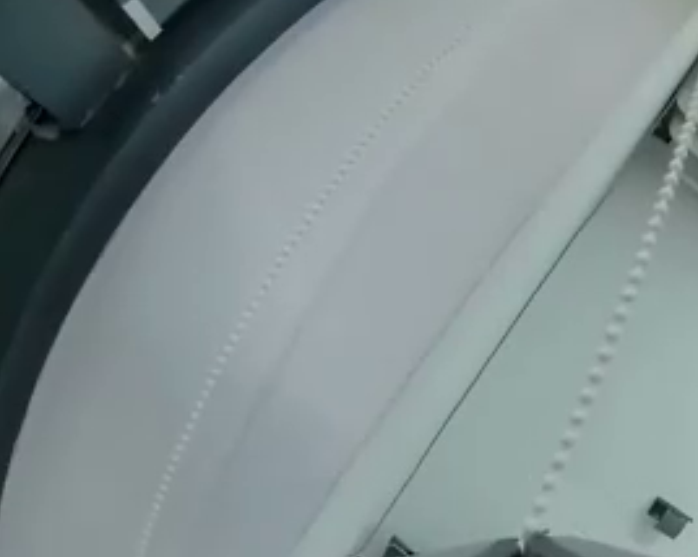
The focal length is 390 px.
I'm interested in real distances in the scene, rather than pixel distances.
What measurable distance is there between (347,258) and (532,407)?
1.568m

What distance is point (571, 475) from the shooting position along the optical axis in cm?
134.5

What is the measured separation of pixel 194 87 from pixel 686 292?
77.75 inches

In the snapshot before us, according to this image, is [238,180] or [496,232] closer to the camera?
[496,232]

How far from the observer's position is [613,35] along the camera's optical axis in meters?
0.218

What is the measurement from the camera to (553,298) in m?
1.580

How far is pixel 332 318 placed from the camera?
22.1cm

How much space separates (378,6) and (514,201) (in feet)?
0.618

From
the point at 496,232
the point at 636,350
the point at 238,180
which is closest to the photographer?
the point at 496,232

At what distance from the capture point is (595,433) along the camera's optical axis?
1361 millimetres

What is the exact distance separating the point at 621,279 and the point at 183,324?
179.8cm

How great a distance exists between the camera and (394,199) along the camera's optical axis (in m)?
0.228

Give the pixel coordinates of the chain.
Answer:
[626, 292]

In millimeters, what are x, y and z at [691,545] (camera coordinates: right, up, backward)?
(1434, -1210, -1037)

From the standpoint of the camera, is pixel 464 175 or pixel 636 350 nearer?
pixel 464 175

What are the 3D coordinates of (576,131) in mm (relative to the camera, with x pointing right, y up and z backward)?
(126, 94, -205)

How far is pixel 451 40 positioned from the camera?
25.0 cm

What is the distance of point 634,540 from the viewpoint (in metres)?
1.154
